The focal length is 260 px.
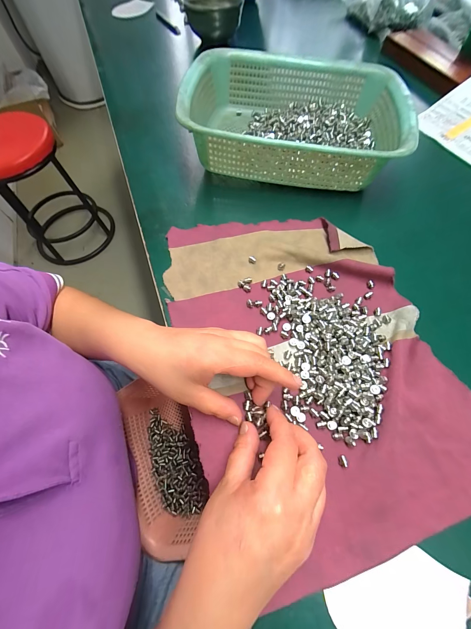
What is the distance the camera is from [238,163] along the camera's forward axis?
0.344m

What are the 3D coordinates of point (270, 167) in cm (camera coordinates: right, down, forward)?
(4.5, -19.1, 34.0)

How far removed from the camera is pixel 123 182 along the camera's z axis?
88.65 inches

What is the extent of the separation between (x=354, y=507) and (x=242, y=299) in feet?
0.689

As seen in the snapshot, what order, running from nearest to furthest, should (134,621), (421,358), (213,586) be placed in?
(213,586)
(421,358)
(134,621)

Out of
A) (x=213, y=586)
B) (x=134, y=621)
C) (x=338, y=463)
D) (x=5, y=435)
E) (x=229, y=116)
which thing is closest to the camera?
(x=213, y=586)

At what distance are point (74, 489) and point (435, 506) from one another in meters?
0.282

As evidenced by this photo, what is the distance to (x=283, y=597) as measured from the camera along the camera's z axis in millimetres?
187

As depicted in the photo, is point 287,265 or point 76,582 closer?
point 76,582

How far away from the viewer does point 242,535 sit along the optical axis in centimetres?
15.9

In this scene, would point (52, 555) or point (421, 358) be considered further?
point (421, 358)

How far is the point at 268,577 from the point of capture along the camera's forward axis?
157 millimetres

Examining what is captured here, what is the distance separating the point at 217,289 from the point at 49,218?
1588 millimetres

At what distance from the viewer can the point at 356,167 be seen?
318 millimetres

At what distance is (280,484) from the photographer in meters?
0.168

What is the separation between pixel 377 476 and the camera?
0.715ft

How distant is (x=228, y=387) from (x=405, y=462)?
0.165 meters

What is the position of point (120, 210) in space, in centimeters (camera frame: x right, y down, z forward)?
(-107.8, -98.1, 246.6)

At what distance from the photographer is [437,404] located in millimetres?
243

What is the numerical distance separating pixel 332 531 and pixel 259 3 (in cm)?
100.4

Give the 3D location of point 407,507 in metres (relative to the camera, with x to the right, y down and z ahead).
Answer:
(0.138, 0.154, 0.209)

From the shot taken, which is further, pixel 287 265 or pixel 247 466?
pixel 287 265

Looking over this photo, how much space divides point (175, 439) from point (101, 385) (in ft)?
0.625
